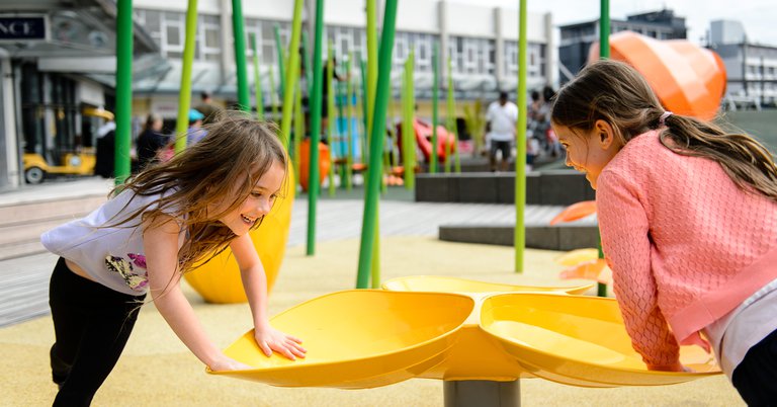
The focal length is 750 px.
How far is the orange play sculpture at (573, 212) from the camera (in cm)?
367.0
